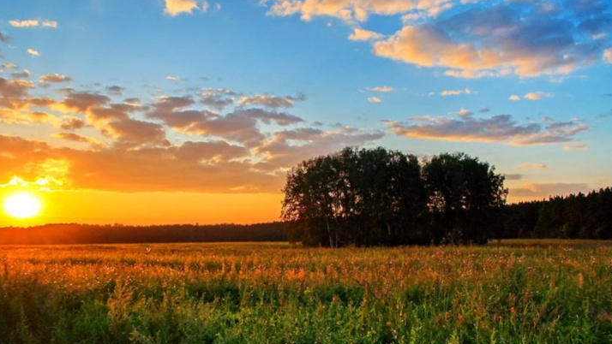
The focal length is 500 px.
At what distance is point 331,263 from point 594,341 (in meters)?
10.3

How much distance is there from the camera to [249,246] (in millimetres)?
57943

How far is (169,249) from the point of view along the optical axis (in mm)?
42865

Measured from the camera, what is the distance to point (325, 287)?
33.7ft

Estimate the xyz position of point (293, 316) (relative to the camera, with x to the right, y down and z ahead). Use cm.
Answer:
(-18, 209, 720)

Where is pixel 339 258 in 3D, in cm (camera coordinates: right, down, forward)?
(122, 324, 1855)

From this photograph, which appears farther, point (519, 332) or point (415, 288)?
point (415, 288)

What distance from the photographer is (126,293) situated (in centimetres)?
881

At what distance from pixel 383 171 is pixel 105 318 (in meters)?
51.6

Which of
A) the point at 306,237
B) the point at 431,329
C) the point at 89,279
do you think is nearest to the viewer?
the point at 431,329

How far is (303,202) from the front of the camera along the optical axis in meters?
58.6

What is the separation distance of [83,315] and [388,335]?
15.8 feet

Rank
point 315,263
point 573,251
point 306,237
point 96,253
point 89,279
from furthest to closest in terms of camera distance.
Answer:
point 306,237, point 96,253, point 573,251, point 315,263, point 89,279

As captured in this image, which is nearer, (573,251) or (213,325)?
(213,325)

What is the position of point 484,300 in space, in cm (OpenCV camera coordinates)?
(288, 208, 808)

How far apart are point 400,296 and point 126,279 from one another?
5945 mm

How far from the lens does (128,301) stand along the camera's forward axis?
832 centimetres

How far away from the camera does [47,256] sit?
29602 millimetres

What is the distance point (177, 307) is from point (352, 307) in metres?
2.95

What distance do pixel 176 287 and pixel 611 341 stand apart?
7.75 metres

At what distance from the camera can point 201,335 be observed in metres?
6.68

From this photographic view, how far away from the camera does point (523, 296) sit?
833 cm

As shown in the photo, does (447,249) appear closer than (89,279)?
No
